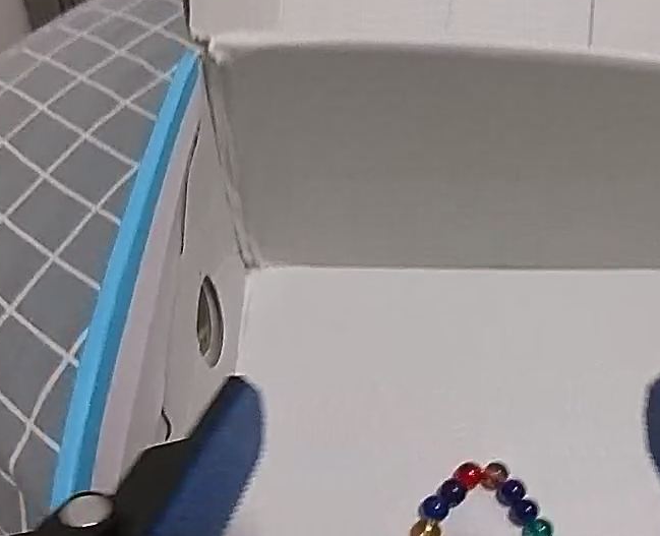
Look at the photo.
- Tell me the distance from the viewpoint to point x=590, y=149. (in cm) Round it.
- 22 cm
- Please tell me whether point x=138, y=380 or point x=297, y=386 is farther from the camera.
- Point x=297, y=386
- From this vantage point, how far off is point x=103, y=134? (in cm) Round it.
- 35 cm
- From the camera, how far is point x=129, y=41? (in cm) Round it.
- 42 cm
- quick q: point x=323, y=165 farther from cam than point x=326, y=248? Yes or no?
- No
